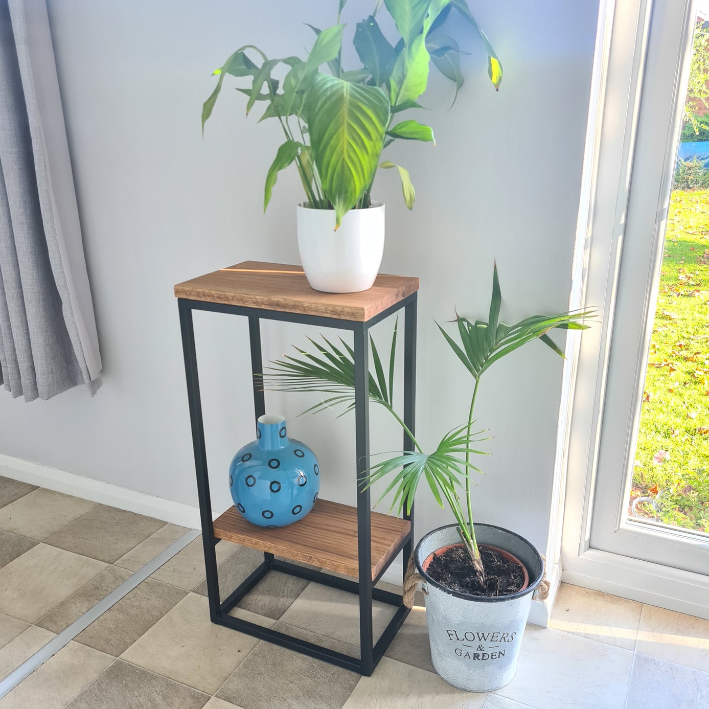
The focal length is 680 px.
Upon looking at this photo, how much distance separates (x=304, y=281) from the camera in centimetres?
141

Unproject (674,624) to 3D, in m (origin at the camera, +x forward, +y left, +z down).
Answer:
(1.64, -0.77, 0.65)

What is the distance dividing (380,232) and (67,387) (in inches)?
48.1

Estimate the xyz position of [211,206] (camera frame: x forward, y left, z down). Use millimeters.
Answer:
(1738, 369, -380)

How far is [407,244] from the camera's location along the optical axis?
154 cm

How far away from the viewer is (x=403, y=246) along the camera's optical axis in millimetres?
1541

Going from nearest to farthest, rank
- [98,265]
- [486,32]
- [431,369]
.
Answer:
[486,32] → [431,369] → [98,265]

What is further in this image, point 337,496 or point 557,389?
point 337,496

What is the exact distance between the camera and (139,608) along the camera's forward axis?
1.74 metres

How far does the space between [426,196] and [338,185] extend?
0.48m

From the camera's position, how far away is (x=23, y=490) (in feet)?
7.56

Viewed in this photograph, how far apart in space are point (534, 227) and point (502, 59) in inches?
13.3

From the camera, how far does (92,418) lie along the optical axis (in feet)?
7.09

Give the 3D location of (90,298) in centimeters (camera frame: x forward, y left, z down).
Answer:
(197, 77, -16)

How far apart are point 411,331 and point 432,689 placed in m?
0.78

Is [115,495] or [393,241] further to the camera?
[115,495]

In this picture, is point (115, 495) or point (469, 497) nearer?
point (469, 497)

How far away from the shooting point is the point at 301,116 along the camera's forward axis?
3.83 feet

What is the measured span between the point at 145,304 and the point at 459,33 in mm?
1115

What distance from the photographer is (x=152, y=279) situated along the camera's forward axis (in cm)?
189

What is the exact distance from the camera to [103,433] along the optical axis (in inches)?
85.0

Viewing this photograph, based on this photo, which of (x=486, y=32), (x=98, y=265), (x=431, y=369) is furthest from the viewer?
(x=98, y=265)

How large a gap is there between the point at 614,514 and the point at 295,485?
2.70 feet
